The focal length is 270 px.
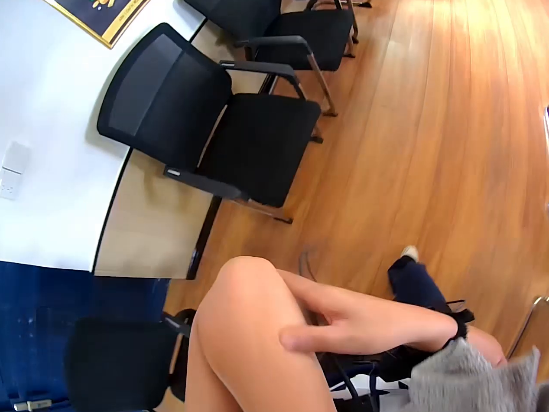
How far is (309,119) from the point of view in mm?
1070

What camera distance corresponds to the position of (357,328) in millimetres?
170

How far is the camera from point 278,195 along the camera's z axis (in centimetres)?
105.6

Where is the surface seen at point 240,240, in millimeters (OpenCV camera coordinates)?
(-190, 195, 1489)

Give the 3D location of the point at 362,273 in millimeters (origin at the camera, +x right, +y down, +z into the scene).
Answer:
(436, 332, 1244)

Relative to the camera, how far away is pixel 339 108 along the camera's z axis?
4.919 feet

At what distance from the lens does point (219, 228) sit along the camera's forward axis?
61.21 inches

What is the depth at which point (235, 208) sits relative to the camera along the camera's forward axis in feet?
5.00

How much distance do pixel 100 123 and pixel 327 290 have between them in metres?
0.90

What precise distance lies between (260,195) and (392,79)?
1.11 meters

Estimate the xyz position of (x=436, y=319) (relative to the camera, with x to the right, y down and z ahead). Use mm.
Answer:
(141, 98, 186)

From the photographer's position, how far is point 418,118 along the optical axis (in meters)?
1.31

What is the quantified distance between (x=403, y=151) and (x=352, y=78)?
1.924ft

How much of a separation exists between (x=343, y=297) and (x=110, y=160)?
1.04 m

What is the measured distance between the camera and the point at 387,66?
140.7 centimetres

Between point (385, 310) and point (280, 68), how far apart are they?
3.314 ft

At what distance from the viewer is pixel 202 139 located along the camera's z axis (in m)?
1.19

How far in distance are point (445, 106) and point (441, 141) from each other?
25.0cm
